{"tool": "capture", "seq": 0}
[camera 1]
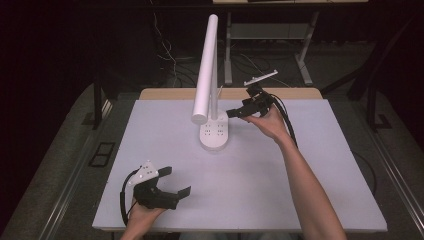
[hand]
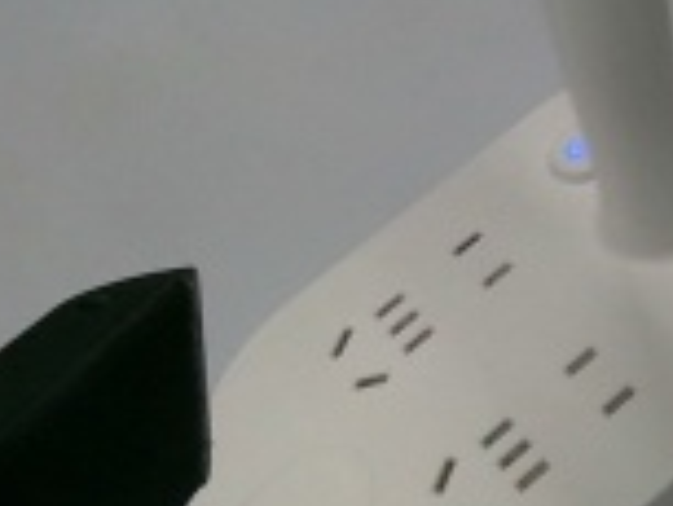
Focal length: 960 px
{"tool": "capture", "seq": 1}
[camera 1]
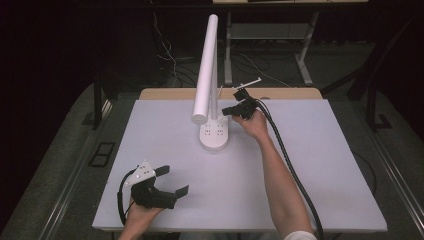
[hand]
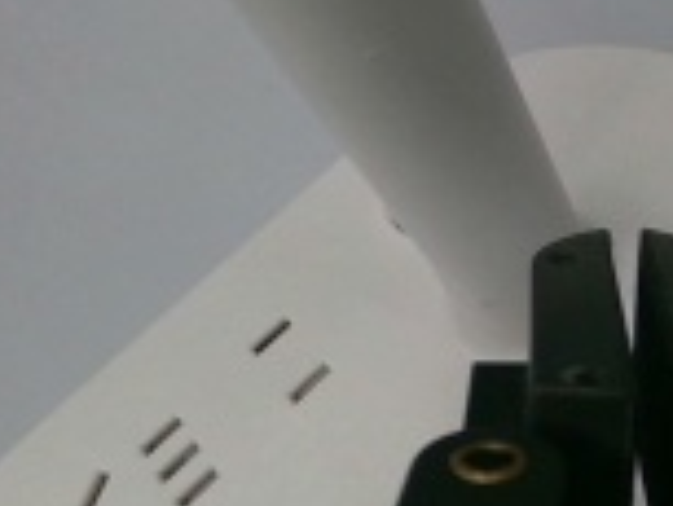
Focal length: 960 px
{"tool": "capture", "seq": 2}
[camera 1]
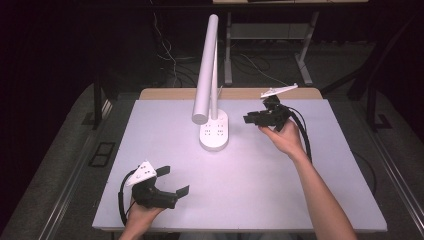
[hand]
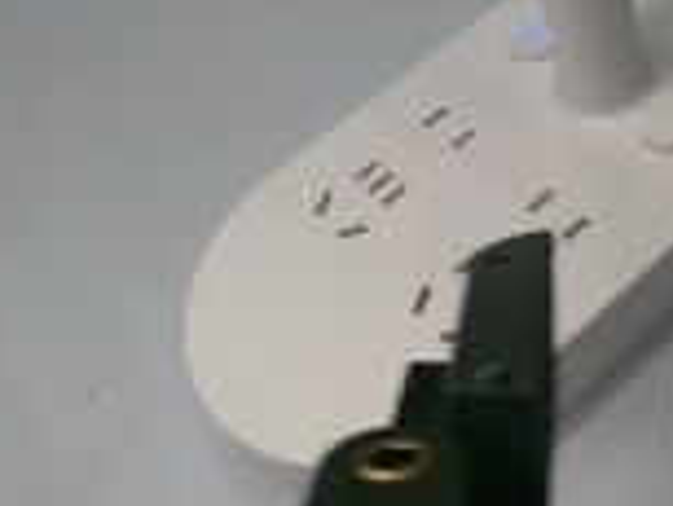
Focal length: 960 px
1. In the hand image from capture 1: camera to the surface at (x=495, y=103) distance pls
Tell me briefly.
Close to 107 mm.
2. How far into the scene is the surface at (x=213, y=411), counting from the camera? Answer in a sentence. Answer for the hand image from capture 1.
The surface at (x=213, y=411) sits about 168 mm away.
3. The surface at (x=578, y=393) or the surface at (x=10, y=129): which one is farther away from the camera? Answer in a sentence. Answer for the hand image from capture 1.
It would be the surface at (x=10, y=129).
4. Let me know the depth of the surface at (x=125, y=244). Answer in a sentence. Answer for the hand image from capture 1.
It's roughly 241 mm from the lens.
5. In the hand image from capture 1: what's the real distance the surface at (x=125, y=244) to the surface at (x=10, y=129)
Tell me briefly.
About 64 mm, straight-line.
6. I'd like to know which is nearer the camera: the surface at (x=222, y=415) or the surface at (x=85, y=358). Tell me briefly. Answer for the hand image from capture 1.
The surface at (x=222, y=415), by the look of it.
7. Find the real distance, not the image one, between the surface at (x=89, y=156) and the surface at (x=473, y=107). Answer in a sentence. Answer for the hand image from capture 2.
That's roughly 151 mm.
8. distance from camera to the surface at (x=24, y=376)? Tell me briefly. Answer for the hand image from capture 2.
About 306 mm from the camera.
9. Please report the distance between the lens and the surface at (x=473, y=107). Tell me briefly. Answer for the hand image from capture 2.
260 mm, roughly.
